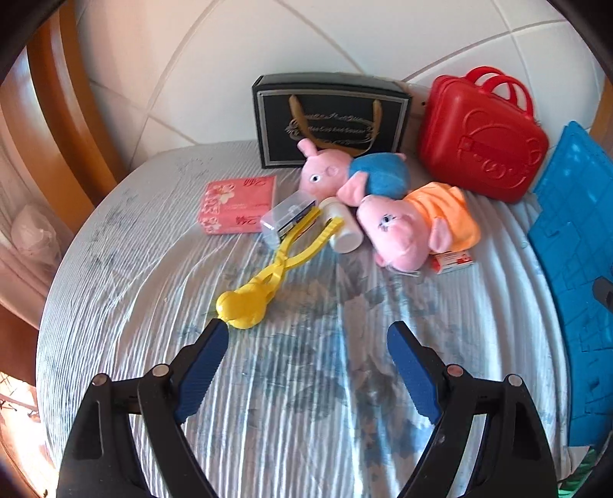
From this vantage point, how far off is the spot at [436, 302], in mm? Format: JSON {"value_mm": 288}
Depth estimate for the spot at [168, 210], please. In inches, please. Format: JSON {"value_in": 15.4}
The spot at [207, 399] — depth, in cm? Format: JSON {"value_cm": 22.3}
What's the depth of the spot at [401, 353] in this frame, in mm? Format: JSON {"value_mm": 93}
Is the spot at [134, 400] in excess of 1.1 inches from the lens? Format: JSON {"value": true}
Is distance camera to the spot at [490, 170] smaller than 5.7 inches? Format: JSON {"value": false}
